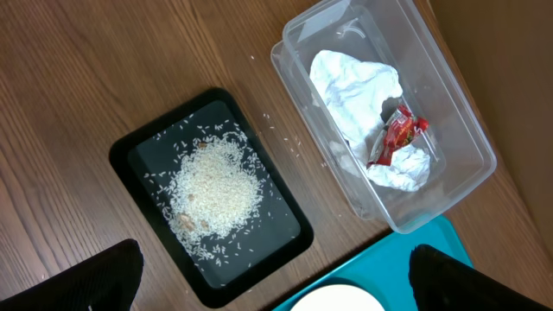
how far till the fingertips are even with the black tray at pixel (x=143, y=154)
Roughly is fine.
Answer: About 30 cm
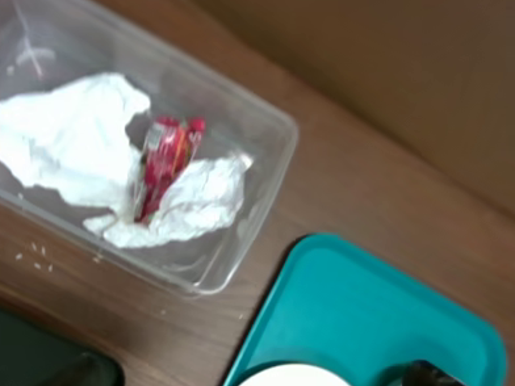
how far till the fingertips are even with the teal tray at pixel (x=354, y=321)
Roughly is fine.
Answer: About 32 cm
